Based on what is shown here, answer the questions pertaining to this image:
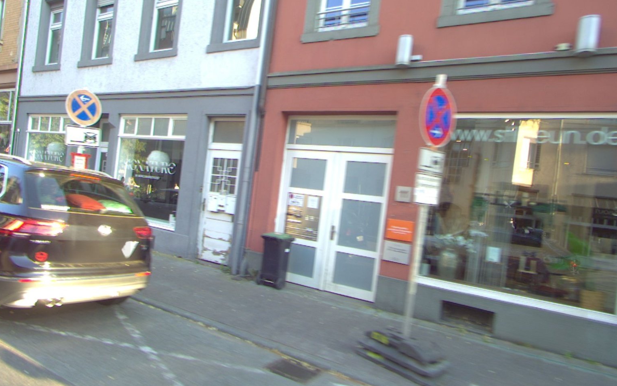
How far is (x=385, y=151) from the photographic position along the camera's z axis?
22.4ft

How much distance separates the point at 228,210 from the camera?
26.4ft

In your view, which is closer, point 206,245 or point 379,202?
point 379,202

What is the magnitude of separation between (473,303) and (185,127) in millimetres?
6643

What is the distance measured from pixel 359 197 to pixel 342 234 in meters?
0.70

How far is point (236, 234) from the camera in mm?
7690

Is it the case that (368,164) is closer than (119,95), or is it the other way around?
(368,164)

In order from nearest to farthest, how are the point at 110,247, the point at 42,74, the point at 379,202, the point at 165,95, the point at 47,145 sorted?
the point at 110,247 → the point at 379,202 → the point at 165,95 → the point at 42,74 → the point at 47,145

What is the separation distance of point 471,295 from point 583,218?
16.9 ft

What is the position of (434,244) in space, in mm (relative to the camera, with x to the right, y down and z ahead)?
(2065, 812, 6676)

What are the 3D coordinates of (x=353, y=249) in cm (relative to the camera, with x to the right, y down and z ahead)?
(77, 94, 699)

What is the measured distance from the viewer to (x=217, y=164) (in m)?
8.86

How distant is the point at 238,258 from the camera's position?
7.56m

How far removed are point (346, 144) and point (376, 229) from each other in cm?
154

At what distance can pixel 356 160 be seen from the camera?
7.10 meters

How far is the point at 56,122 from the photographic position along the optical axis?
11190mm

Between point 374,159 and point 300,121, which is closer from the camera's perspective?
point 374,159

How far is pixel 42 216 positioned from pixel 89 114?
3.77 m

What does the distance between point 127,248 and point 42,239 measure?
86 cm

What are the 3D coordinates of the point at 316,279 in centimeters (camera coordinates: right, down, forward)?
(15, 151, 726)

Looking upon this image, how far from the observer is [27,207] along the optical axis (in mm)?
3562

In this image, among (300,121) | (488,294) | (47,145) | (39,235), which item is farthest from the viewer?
(47,145)

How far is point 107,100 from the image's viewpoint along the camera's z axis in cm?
991
